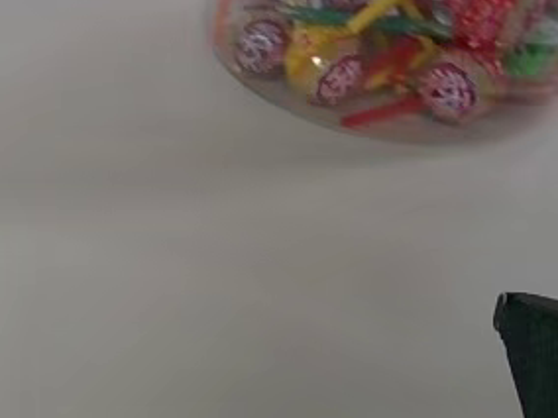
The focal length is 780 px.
Input: How far from the camera would you say the surface at x=529, y=116 is?
Output: 10.5 inches
Input: Could you tell me how far apart the surface at x=333, y=75 and the surface at x=299, y=22 really are?
Output: 0.8 inches
Input: Say the depth of the surface at x=299, y=22.
Output: 9.7 inches
Input: Distance between the surface at x=490, y=38 and the surface at x=419, y=132 please
Output: 1.4 inches
Input: What's the camera's distance to the surface at x=419, y=132?
Output: 10.1 inches
Input: Checking: how far is the surface at x=409, y=120 from my camera right now?
Output: 10.0 inches
Input: What is the depth value of the surface at x=333, y=75?
Output: 9.9 inches
